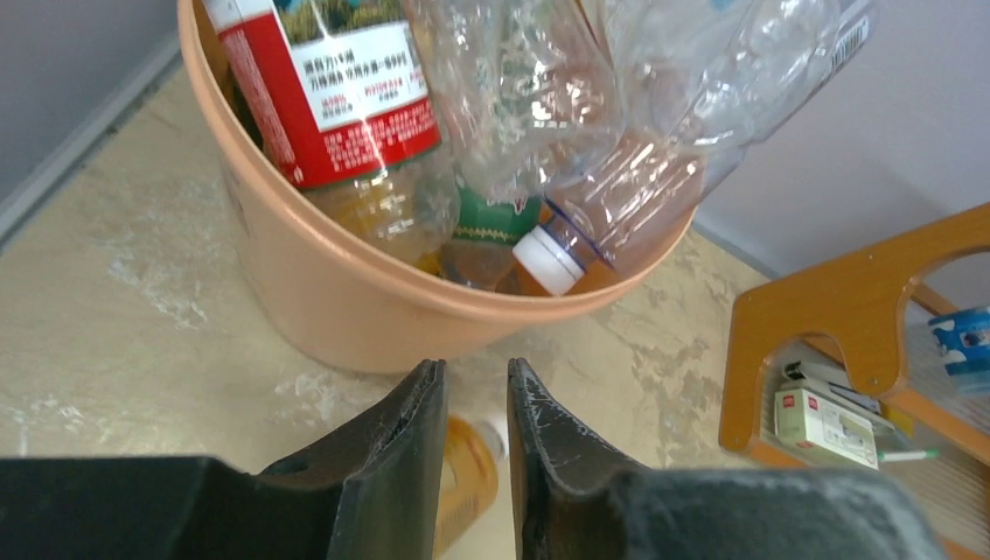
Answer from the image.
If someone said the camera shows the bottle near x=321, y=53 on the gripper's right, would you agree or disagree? disagree
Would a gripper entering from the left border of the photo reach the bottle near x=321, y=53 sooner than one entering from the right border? yes
